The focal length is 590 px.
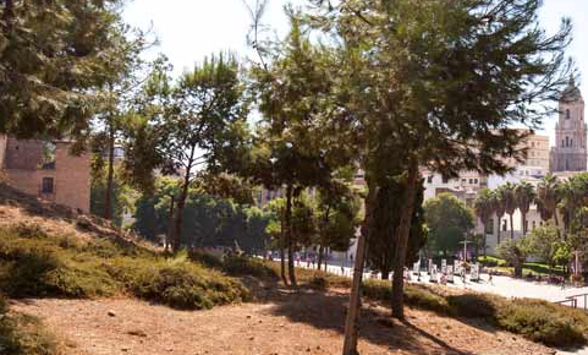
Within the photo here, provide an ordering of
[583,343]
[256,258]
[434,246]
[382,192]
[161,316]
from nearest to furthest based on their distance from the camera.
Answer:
[161,316] < [583,343] < [382,192] < [256,258] < [434,246]

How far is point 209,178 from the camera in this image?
23037 millimetres

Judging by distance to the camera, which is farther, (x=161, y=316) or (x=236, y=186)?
(x=236, y=186)

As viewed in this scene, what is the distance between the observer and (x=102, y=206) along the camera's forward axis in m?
54.3

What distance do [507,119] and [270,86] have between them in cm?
576

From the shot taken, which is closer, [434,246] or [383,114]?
[383,114]

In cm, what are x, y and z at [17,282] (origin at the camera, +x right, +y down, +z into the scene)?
(-503, 199, 1198)

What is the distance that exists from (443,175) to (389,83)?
6106 mm

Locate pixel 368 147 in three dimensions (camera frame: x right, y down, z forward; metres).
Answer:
(1.21, -0.46, 9.19)

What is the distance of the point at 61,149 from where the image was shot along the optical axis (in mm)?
50415

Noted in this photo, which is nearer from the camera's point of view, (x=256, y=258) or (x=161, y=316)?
(x=161, y=316)

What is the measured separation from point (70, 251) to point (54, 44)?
17.1 ft

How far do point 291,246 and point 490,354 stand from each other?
34.3 feet

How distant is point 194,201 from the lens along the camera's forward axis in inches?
2693

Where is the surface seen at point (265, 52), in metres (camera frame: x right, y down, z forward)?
(-0.45, -2.42, 11.92)

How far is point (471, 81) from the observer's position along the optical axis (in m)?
11.6

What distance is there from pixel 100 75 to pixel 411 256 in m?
11.5

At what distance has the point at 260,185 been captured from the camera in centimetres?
2194

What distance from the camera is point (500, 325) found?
14921mm

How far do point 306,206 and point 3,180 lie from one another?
14797mm

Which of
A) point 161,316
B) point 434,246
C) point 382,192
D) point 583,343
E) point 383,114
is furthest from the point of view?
point 434,246

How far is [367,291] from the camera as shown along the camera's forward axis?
1724cm

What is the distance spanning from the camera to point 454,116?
475 inches
